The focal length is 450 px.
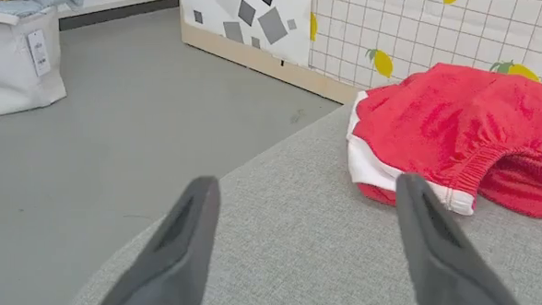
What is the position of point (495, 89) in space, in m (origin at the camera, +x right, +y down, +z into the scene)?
(0.182, -0.051, 0.359)

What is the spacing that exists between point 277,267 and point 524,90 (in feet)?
0.844

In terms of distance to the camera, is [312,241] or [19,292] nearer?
[312,241]

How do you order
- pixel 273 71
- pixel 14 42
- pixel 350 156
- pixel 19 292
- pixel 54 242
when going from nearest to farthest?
1. pixel 350 156
2. pixel 19 292
3. pixel 54 242
4. pixel 14 42
5. pixel 273 71

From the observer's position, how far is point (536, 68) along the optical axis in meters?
0.917

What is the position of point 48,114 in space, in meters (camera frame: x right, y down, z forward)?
(-0.591, -0.101, 1.218)

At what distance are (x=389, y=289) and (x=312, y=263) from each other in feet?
0.166

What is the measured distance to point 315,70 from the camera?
129.4cm

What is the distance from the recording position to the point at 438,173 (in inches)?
11.79

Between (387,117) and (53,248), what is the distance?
0.703 m

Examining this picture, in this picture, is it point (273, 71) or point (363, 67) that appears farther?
point (273, 71)

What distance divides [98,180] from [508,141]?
868 mm

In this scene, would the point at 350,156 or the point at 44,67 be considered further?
the point at 44,67

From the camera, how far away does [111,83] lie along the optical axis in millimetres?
1392

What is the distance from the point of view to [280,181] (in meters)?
0.373

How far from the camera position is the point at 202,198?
10.5 centimetres

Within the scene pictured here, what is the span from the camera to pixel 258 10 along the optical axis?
1.339m

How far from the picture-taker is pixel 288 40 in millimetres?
1311

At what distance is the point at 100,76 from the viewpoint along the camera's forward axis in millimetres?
1438

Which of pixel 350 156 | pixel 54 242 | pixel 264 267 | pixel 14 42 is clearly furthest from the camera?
pixel 14 42

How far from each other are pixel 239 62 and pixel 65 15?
73.5 centimetres

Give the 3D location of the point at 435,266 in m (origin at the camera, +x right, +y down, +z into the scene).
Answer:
(0.030, 0.021, 0.080)

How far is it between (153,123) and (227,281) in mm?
960
